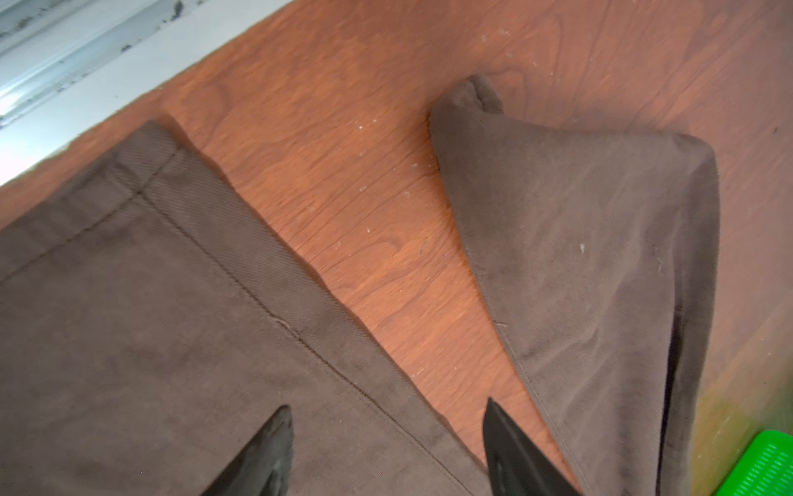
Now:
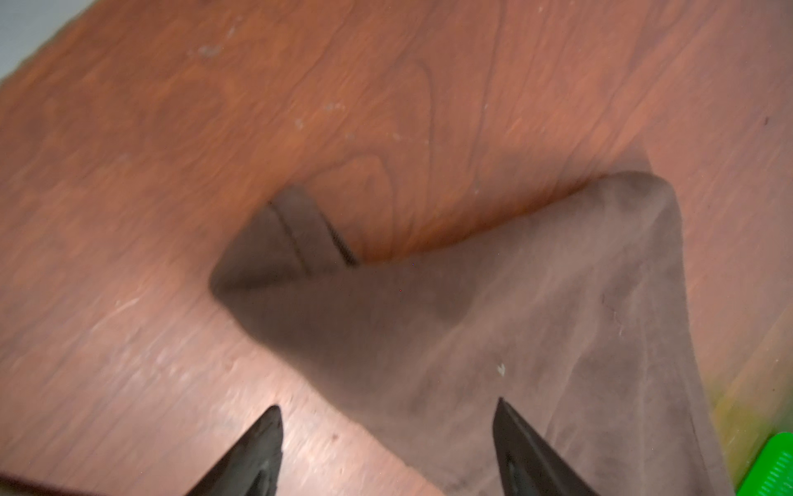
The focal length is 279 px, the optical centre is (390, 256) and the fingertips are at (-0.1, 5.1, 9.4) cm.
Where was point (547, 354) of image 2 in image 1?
[609, 254]
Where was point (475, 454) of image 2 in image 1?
[546, 326]
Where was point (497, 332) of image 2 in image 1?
[582, 219]
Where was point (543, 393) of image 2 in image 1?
[604, 284]
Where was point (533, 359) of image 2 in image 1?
[599, 254]
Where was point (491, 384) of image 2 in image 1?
[575, 256]
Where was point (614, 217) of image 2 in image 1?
[672, 150]
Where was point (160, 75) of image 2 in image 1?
out of view
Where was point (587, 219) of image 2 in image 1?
[656, 142]
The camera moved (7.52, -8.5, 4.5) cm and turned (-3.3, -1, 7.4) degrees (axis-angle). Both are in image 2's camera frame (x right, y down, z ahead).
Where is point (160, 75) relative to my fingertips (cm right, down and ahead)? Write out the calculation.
Same point in image 1: out of view, so can't triangulate
Estimated depth ≈ 9.1 cm
Right of the camera ≈ -7.5 cm
Down from the camera ≈ -5.5 cm
Offset = (right, down, depth) − fingertips = (-7.5, -5.5, 9.1) − (-0.1, 5.1, 9.4) = (-7.4, -10.6, -0.3) cm
Between the fingers? no
